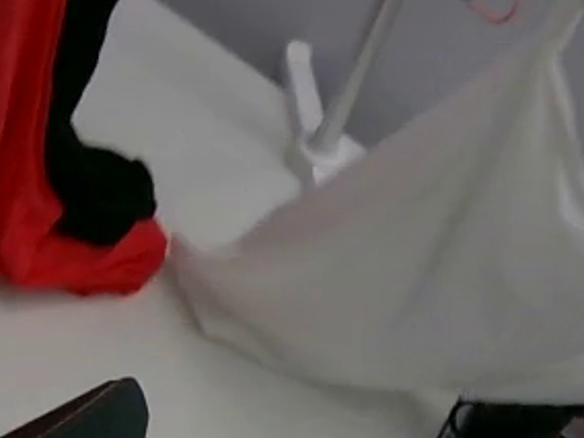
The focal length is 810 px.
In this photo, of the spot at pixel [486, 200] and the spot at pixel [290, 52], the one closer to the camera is the spot at pixel [486, 200].
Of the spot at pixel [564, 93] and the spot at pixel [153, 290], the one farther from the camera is the spot at pixel [153, 290].
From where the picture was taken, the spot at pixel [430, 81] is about 912 mm away.
